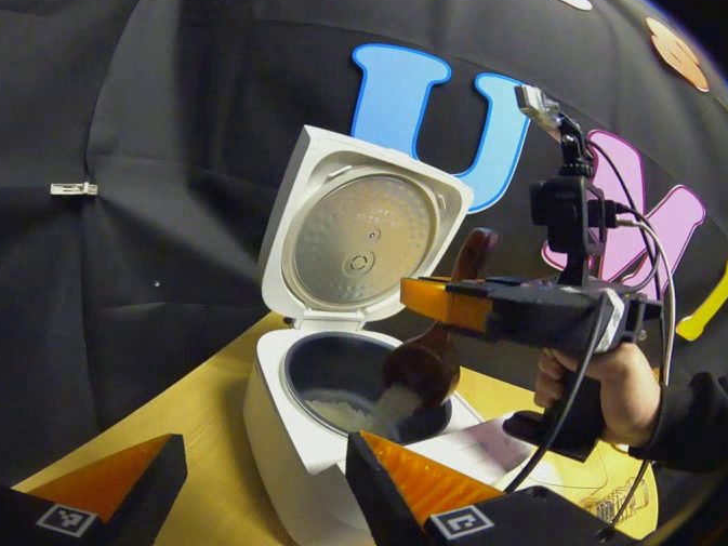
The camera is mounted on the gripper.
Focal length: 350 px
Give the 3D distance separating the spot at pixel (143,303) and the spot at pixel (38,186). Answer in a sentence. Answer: The distance is about 38.9 centimeters.
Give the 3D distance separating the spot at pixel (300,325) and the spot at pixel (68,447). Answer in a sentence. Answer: The distance is about 74.0 centimeters.
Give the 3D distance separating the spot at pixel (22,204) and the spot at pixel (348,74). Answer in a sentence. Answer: The distance is about 61.9 centimeters.
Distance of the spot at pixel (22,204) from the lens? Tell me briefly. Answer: Somewhere near 35.2 centimeters.
